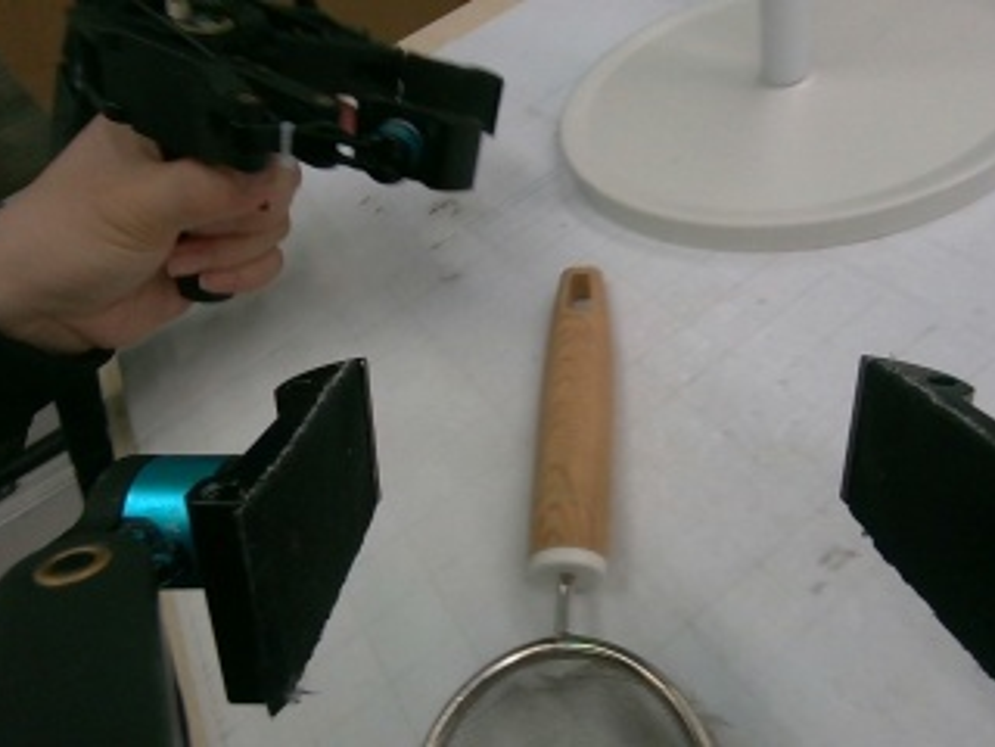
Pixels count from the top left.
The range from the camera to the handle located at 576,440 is 0.199 metres.
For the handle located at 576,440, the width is 0.021 metres.
